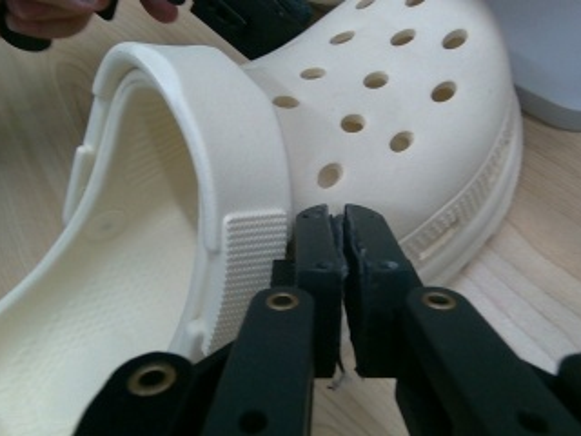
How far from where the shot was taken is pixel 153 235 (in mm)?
158

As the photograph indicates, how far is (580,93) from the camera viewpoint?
0.541ft

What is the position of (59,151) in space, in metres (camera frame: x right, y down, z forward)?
(-0.152, -0.044, 0.264)

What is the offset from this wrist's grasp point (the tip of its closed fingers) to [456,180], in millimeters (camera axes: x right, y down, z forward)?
(40, -18, 12)

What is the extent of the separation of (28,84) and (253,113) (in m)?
0.302

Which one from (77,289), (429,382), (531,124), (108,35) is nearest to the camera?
(429,382)

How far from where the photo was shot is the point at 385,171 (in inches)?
4.42

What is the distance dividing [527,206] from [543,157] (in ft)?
0.086

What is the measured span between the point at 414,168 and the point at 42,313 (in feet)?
0.481

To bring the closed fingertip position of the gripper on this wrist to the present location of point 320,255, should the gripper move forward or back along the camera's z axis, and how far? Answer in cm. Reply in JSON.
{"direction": "back", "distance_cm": 3.5}

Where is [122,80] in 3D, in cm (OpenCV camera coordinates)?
(-4.9, -4.0, 11.7)

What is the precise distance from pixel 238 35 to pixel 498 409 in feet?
0.502

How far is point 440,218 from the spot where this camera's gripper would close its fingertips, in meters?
0.039

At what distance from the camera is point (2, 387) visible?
0.151 meters

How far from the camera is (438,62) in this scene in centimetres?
13.0

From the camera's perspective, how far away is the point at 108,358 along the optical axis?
153mm

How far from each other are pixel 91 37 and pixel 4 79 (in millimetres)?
80

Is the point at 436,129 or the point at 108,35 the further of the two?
the point at 108,35

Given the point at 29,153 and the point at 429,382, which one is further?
the point at 29,153

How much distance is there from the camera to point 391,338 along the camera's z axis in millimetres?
75

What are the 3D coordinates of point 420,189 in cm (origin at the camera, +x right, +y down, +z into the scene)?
(4.0, -0.9, 12.1)

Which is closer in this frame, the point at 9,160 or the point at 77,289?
the point at 77,289

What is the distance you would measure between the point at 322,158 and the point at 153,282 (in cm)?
8.8

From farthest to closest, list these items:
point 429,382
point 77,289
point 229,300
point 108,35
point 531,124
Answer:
1. point 108,35
2. point 531,124
3. point 77,289
4. point 229,300
5. point 429,382

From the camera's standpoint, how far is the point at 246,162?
0.091 m

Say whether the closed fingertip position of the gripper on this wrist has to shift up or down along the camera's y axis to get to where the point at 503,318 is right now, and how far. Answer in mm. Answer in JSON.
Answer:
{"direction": "down", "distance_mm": 31}

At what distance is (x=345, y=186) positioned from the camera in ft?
0.347
